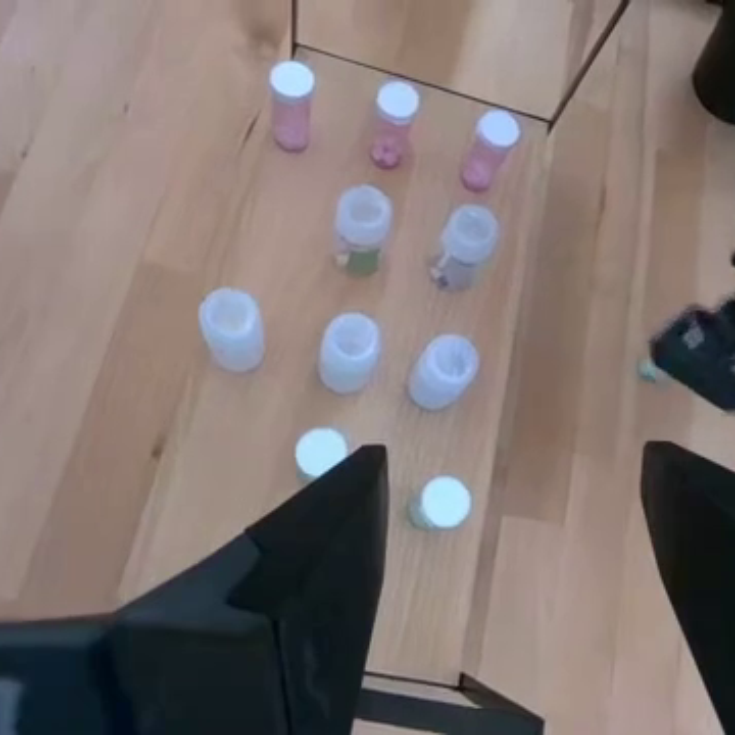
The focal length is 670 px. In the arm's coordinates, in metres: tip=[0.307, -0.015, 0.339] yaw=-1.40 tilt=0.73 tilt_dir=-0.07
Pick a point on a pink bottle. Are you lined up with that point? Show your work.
Pink bottle: pixel (497, 125)
Spot straight below the gripper: (354, 578)
Gap right in the image: about 0.067 m
Gap up in the image: about 0.277 m
Image right, in the arm's axes = (cos(yaw), sin(yaw)) = (cos(-1.40), sin(-1.40)) = (0.170, -0.985)
Image up, in the arm's axes = (-sin(yaw), cos(yaw)) = (0.985, 0.170)
Move = gap right * image right + gap up * image up = 0.067 * (0.170, -0.985) + 0.277 * (0.985, 0.170) = (0.284, -0.019) m
Goal = tip + move = (0.307, -0.015) + (0.284, -0.019) = (0.591, -0.034) m
Length of the move = sqrt(0.284^2 + (-0.019)^2) = 0.285 m
Lined up (within 0.02 m)? 0.285 >= 0.02, so no
